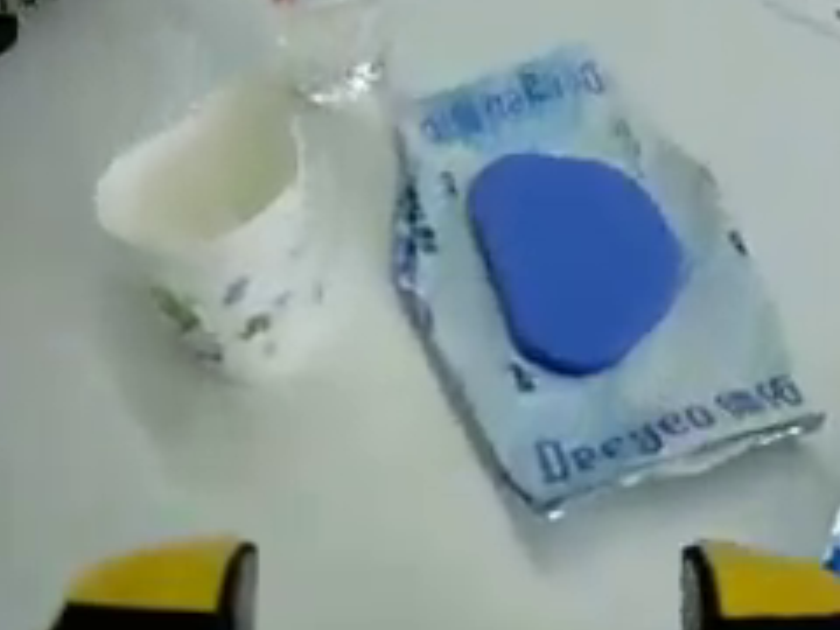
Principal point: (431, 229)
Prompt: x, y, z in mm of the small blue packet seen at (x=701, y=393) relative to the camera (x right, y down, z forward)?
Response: (81, 54, 229)

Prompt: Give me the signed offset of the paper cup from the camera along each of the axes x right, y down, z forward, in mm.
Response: (-92, -7, 257)

